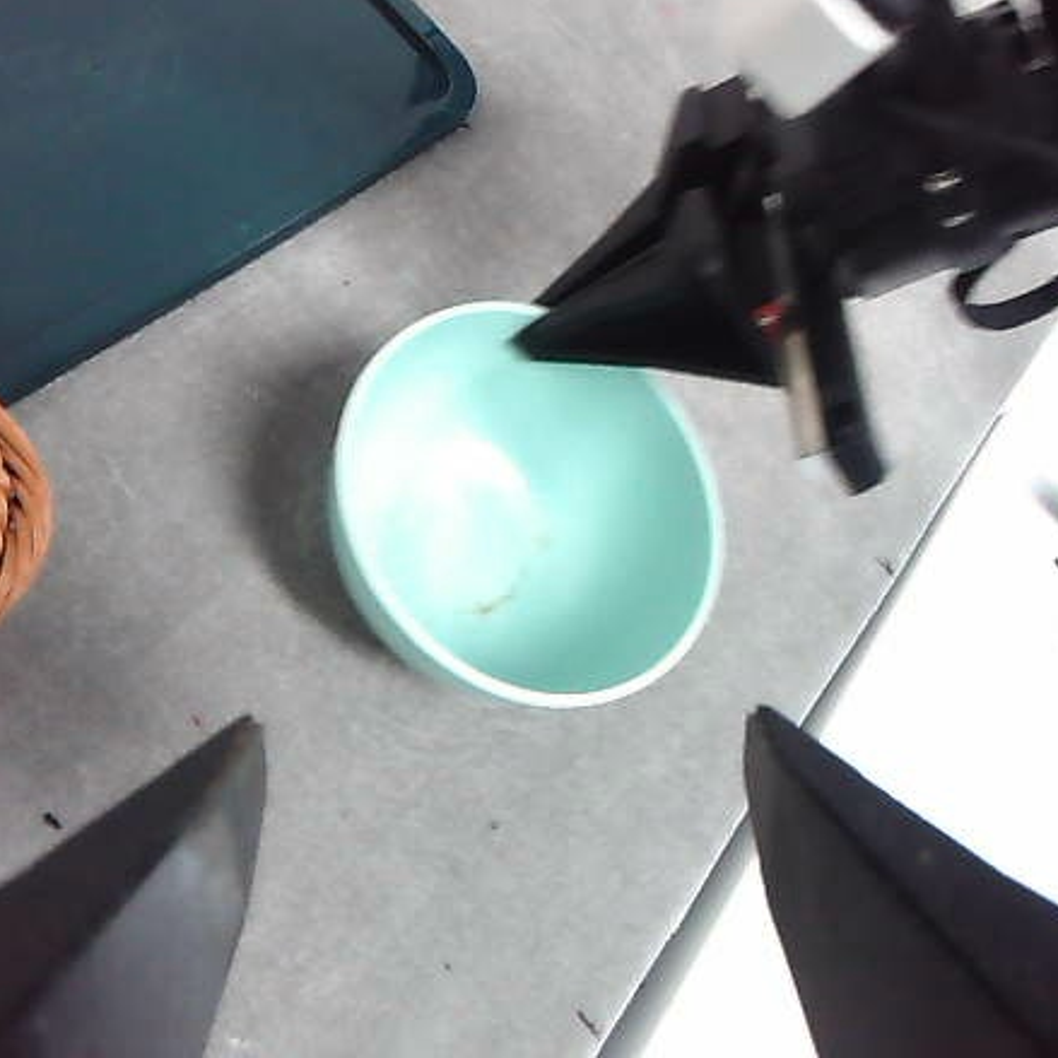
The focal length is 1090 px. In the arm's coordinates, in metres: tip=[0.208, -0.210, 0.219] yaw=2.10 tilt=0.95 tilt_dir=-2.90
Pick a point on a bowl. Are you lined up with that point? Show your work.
Bowl: pixel (529, 516)
Spot straight below the gripper: (227, 969)
Gap right in the image: about 0.081 m
Gap up in the image: about 0.142 m
Image right, in the arm's axes = (cos(yaw), sin(yaw)) = (cos(2.10), sin(2.10)) = (-0.505, 0.863)
Image up, in the arm's axes = (-sin(yaw), cos(yaw)) = (-0.863, -0.505)
Move = gap right * image right + gap up * image up = 0.081 * (-0.505, 0.863) + 0.142 * (-0.863, -0.505) = (-0.163, -0.002) m
Target = tip + move = (0.208, -0.210) + (-0.163, -0.002) = (0.045, -0.212) m
Length of the move = sqrt((-0.163)^2 + (-0.002)^2) = 0.163 m
Lined up (within 0.02 m)? 0.163 >= 0.02, so no
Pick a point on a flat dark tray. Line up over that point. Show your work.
Flat dark tray: pixel (85, 97)
Spot straight below the gripper: (227, 969)
Gap right in the image: about -0.084 m
Gap up in the image: about 0.262 m
Image right, in the arm's axes = (cos(yaw), sin(yaw)) = (cos(2.10), sin(2.10)) = (-0.505, 0.863)
Image up, in the arm's axes = (-sin(yaw), cos(yaw)) = (-0.863, -0.505)
Move = gap right * image right + gap up * image up = -0.084 * (-0.505, 0.863) + 0.262 * (-0.863, -0.505) = (-0.184, -0.205) m
Target = tip + move = (0.208, -0.210) + (-0.184, -0.205) = (0.024, -0.415) m
Length of the move = sqrt((-0.184)^2 + (-0.205)^2) = 0.275 m
Lined up before moving (within 0.02 m)? 0.275 >= 0.02, so no
